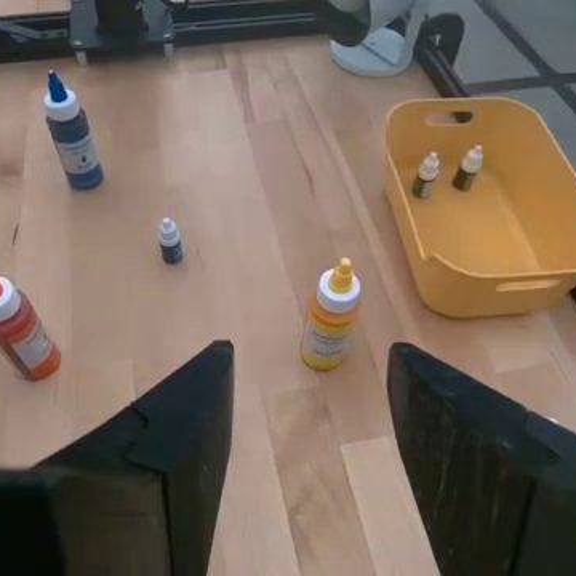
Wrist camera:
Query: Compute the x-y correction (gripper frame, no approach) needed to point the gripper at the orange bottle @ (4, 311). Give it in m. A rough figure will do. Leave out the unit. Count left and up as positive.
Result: (0.18, -0.08)
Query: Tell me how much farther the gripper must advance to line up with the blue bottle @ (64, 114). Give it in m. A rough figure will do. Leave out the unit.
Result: 0.37
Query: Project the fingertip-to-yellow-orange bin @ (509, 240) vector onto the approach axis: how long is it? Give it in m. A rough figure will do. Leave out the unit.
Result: 0.37
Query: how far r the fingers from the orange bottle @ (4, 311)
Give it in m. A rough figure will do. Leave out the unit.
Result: 0.28
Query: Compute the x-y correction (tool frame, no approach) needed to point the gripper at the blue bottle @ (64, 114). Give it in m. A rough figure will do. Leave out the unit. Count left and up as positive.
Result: (0.18, 0.04)
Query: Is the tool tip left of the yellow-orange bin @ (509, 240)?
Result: Yes
